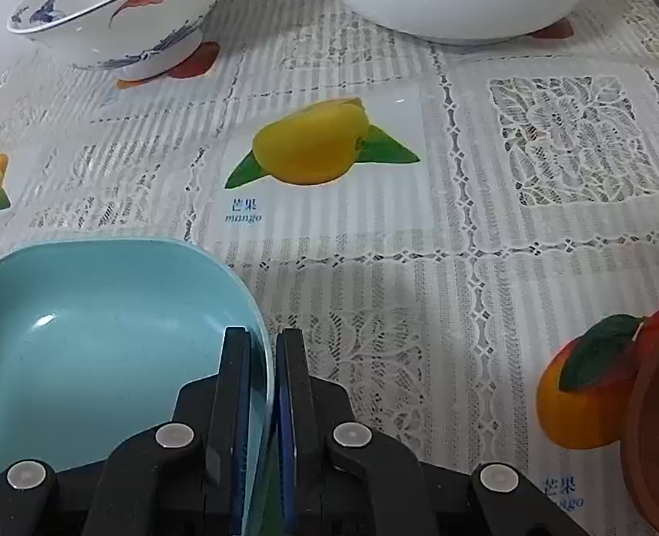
How far into the scene is the spot at (438, 226), counting from the camera? Roughly 7.4 inches.
Which object, the spot at (8, 179) or the spot at (517, 274), has more distance to the camera? The spot at (8, 179) is deeper.
the spot at (453, 284) or the spot at (140, 180) nearer to camera The spot at (453, 284), I think.
Who's farther from the camera here, the spot at (472, 468) or the spot at (506, 34)? The spot at (506, 34), by depth.
